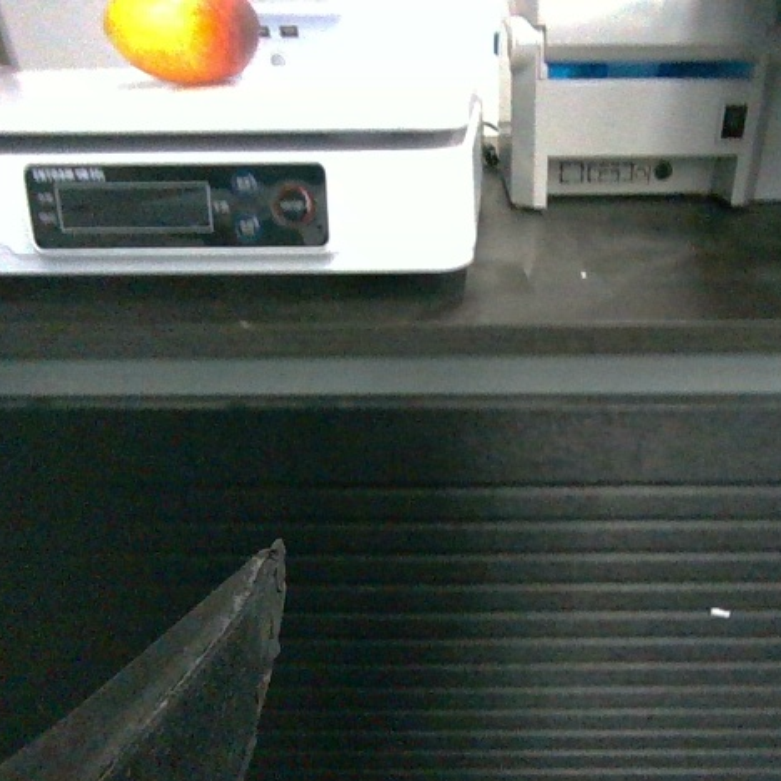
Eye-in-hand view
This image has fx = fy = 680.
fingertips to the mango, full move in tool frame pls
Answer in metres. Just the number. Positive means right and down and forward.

(-0.173, -0.064, +0.320)

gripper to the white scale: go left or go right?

left

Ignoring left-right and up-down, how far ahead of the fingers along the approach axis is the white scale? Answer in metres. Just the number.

0.221

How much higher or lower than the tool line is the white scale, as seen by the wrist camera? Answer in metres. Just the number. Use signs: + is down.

-0.012

